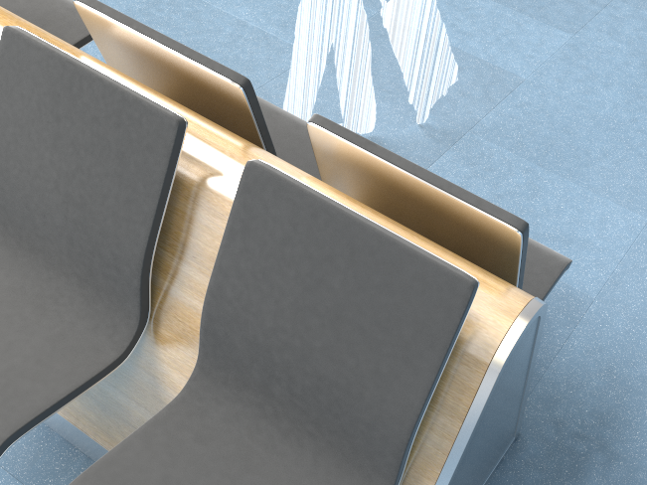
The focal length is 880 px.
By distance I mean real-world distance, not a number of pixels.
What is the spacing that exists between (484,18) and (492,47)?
24 cm

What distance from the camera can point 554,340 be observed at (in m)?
2.57

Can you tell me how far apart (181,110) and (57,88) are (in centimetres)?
25

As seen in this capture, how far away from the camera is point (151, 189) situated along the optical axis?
177 cm

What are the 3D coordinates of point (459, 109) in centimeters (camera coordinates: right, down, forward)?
(53, -52, 339)

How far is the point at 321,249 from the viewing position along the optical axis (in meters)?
1.59

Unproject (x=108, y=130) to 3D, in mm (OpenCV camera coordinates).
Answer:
(-426, -223, 1791)

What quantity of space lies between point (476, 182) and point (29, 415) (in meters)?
1.80

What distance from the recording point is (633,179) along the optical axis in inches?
125

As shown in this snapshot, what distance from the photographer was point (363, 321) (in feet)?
5.17

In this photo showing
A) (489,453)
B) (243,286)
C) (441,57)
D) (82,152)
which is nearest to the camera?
(243,286)

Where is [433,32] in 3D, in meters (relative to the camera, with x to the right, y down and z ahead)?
(0.38, -0.73, 3.01)

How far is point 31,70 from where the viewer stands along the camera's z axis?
187 centimetres

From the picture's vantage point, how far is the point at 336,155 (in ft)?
5.87

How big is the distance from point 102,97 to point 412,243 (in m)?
0.71

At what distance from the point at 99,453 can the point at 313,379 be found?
2.45ft

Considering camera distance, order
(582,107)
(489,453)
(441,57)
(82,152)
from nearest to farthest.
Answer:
(82,152), (489,453), (441,57), (582,107)

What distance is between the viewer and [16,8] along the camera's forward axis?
2858mm

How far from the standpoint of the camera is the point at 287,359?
169 centimetres

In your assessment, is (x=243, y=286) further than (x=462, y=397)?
Yes

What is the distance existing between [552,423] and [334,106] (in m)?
1.51

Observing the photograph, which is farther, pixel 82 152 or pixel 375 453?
pixel 82 152

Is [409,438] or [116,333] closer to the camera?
[409,438]
